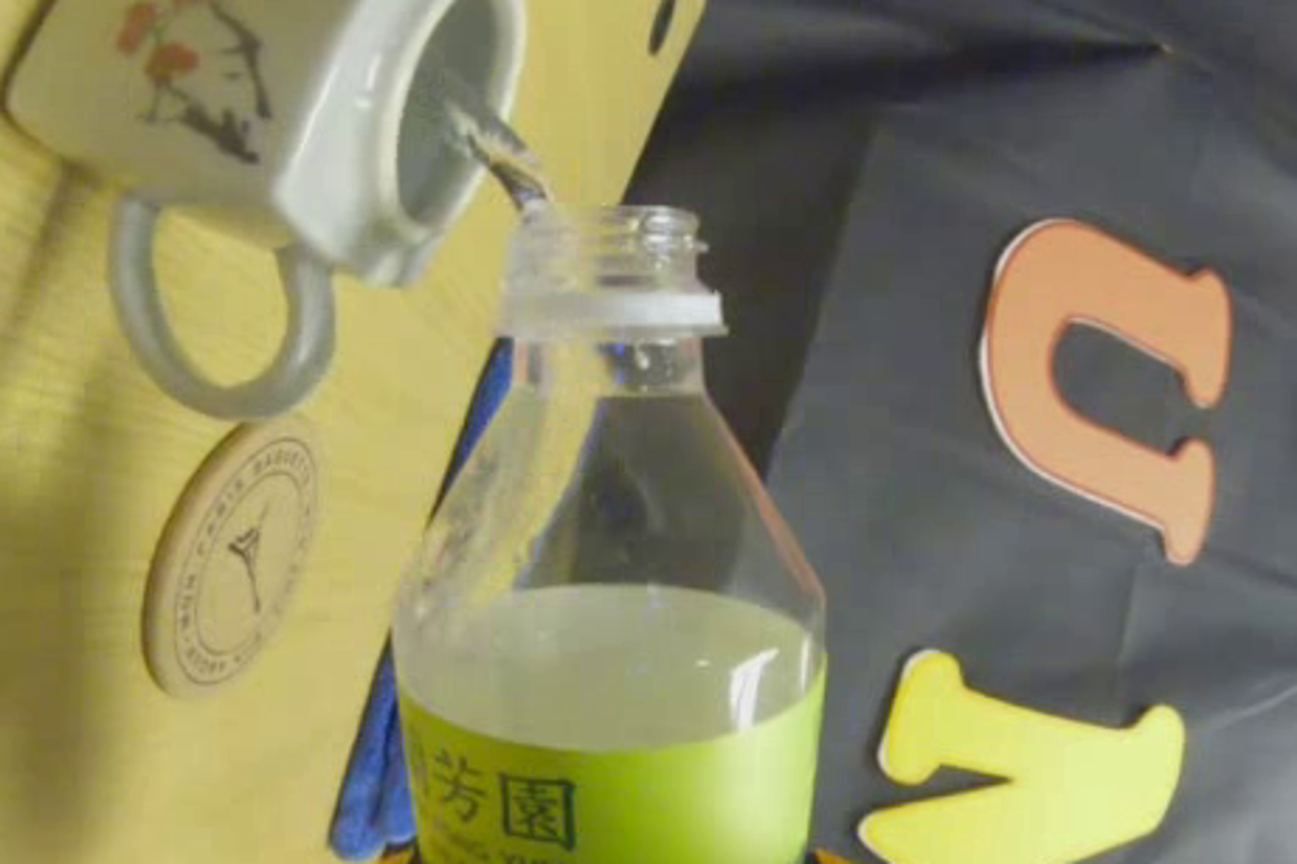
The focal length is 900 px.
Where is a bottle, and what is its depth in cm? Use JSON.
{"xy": [606, 637], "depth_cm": 10.7}
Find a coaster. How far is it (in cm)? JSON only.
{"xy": [232, 553], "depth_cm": 26.1}
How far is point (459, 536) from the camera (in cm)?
11.9
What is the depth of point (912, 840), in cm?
64.2
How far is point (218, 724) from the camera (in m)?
0.302
